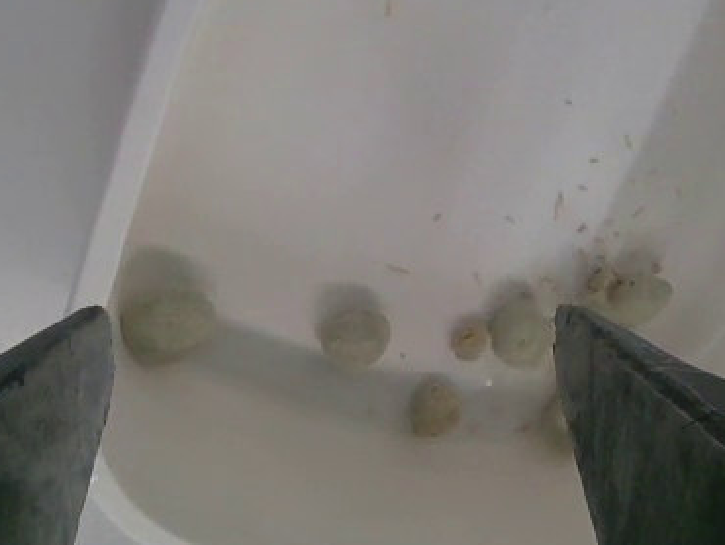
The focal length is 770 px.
The spot at pixel x=531, y=383 sits 39 centimeters from the camera.
Seen from the camera, of the spot at pixel x=269, y=285 and the spot at pixel x=59, y=83 the further one is the spot at pixel x=269, y=285.
Given the spot at pixel x=236, y=430 and the spot at pixel x=653, y=542, the farther one from the lens is the spot at pixel x=236, y=430.
The range from the camera to the spot at pixel x=20, y=8 is 26 centimeters.
